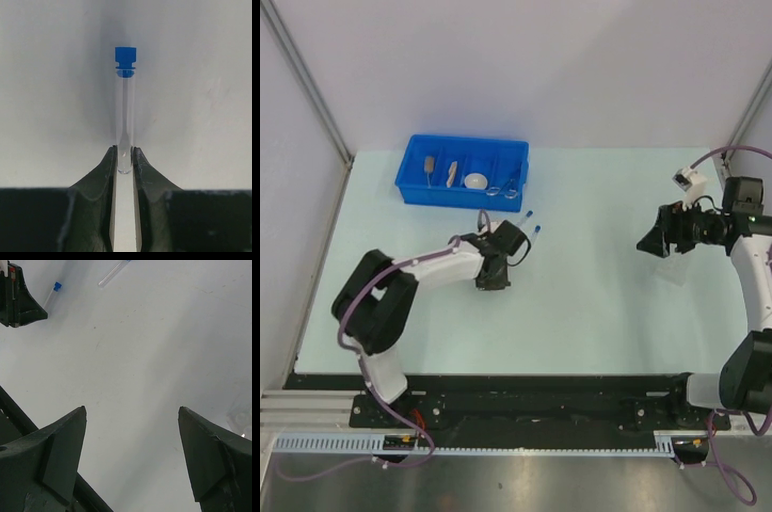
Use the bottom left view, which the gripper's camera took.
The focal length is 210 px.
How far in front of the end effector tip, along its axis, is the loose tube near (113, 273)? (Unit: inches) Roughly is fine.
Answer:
Measured along the approach axis, the fingertips are short of the loose tube near (113, 273) by 13 inches.
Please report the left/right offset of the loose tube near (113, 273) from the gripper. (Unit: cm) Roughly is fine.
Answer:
Laterally, the loose tube near (113, 273) lies away from the gripper tips by 4 centimeters left.
